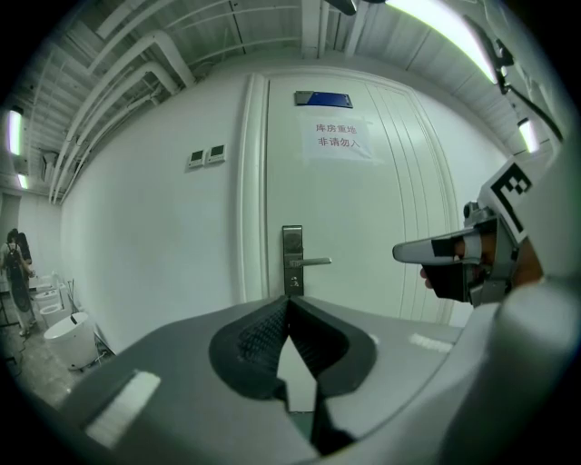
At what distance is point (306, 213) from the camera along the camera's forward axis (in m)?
0.483

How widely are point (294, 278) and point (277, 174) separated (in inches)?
15.15

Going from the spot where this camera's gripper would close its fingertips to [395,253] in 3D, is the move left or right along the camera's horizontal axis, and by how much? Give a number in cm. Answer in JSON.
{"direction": "right", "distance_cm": 13.1}

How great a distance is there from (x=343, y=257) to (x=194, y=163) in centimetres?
75.0

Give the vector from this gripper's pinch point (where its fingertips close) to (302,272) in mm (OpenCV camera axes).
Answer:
(34, 90, 359)

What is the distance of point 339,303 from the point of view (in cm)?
46.3

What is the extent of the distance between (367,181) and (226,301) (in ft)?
2.395

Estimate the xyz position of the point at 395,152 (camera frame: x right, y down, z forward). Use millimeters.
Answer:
(475, -364, 481)

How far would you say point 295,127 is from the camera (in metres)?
0.501

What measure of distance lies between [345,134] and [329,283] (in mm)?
611

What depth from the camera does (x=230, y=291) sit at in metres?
0.481

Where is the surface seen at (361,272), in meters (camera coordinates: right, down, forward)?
(0.264, 0.152, 0.466)

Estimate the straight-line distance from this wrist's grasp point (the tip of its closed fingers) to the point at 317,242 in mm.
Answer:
378

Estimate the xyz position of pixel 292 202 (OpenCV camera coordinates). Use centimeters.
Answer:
(0.7, -10.8, 48.7)

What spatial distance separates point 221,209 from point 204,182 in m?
0.156

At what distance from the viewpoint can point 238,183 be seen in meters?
0.474

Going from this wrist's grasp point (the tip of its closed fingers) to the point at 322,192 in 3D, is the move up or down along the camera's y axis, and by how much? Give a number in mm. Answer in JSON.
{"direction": "up", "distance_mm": 197}

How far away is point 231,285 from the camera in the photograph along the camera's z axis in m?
0.481

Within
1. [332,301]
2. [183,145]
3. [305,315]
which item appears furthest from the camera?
[183,145]

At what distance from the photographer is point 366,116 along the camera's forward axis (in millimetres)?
493

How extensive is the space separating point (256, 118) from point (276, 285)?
0.712m

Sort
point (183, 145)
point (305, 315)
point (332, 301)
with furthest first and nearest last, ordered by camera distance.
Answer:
point (183, 145)
point (332, 301)
point (305, 315)

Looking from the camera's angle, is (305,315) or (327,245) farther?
(327,245)

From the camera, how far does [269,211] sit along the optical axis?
488mm

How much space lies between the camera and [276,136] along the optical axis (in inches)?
19.76

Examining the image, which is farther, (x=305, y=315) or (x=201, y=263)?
(x=201, y=263)
